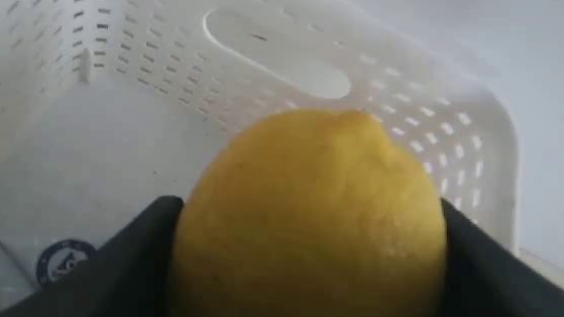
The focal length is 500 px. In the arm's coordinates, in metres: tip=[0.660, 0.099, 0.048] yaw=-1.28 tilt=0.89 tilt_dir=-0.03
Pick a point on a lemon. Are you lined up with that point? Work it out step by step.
Lemon: at (310, 236)
Where the gripper would land if it went straight down: (304, 234)
Error right in the picture ≈ -0.015 m
Error up in the picture ≈ -0.009 m
Picture right, in the arm's axes = (cos(yaw), sin(yaw)) = (cos(-1.28), sin(-1.28)) = (0.287, -0.958)
Picture up, in the arm's axes = (-sin(yaw), cos(yaw)) = (0.958, 0.287)
Move = error right × picture right + error up × picture up = -0.015 × (0.287, -0.958) + (-0.009) × (0.958, 0.287) = (-0.013, 0.012) m
Goal = tip + move = (0.660, 0.099) + (-0.013, 0.012) = (0.647, 0.111) m
Length of the move = √((-0.013)² + 0.012²) = 0.018 m
Lined up (within 0.02 m)? 0.018 < 0.02, so yes
